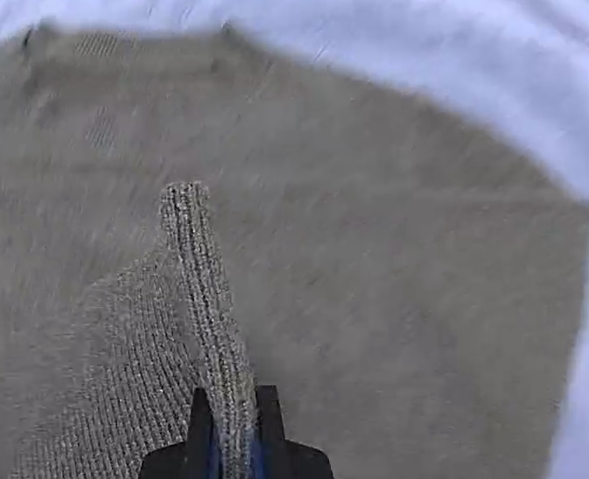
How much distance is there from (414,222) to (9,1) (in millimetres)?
321

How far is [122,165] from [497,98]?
0.653 ft

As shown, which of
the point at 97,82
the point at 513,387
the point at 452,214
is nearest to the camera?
the point at 513,387

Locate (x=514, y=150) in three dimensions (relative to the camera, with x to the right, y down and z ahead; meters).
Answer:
(0.112, -0.046, 0.256)

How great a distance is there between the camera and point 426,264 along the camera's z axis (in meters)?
0.231

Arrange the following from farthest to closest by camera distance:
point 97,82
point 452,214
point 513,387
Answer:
point 97,82
point 452,214
point 513,387

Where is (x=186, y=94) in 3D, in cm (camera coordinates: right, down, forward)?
(-5.7, -7.9, 28.0)

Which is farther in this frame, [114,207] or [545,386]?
[114,207]

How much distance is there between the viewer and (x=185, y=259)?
139mm

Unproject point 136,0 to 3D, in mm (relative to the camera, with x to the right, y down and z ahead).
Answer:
(-98, -157, 317)

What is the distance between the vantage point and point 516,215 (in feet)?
0.787

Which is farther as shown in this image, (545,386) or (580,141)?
(580,141)

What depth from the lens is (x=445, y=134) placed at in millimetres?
260

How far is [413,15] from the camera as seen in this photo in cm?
28.6

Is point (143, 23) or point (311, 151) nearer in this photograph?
point (311, 151)

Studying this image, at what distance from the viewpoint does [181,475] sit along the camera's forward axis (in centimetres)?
8.8

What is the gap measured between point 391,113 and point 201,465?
213 mm

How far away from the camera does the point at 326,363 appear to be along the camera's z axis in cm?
21.1

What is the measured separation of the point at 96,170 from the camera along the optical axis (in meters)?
0.263

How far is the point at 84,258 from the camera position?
239 mm

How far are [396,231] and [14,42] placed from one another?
0.873ft

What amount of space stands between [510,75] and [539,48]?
32 mm

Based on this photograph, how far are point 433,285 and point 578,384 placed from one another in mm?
81
